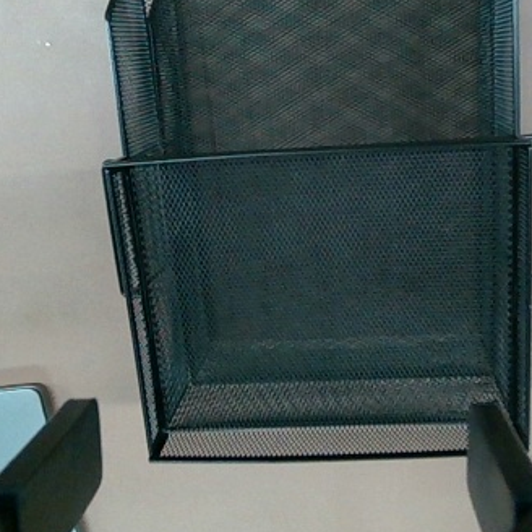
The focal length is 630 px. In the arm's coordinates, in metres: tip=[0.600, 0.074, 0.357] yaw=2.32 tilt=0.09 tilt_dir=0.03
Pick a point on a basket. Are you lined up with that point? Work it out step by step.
Basket: at (318, 205)
Spot straight below the gripper: (340, 184)
Offset right in the image ≈ -0.018 m
Offset up in the image ≈ -0.018 m
Image right, in the arm's axes = (cos(yaw), sin(yaw)) = (cos(2.32), sin(2.32)) = (-0.681, 0.732)
Image up, in the arm's axes = (-sin(yaw), cos(yaw)) = (-0.732, -0.681)
Move = offset right · image right + offset up · image up = -0.018 · (-0.681, 0.732) + (-0.018) · (-0.732, -0.681) = (0.025, -0.001) m
Goal = tip + move = (0.600, 0.074) + (0.025, -0.001) = (0.625, 0.073) m
Length of the move = √(0.025² + (-0.001)²) = 0.025 m
Lined up (within 0.02 m)? 0.025 ≥ 0.02, so no
